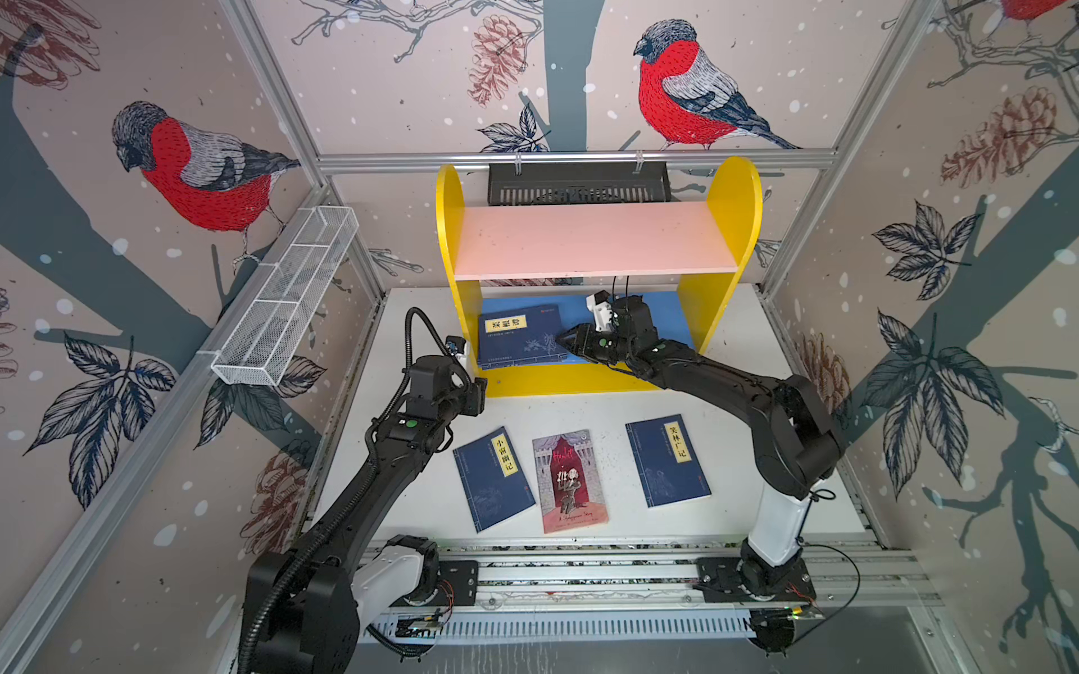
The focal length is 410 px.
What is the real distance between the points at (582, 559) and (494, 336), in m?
0.48
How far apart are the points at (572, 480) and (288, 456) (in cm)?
60.4
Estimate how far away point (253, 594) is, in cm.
39.4
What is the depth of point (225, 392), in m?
0.71
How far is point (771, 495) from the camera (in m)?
0.55
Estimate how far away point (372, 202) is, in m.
1.03
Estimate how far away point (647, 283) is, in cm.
125.1
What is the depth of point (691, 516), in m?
0.82
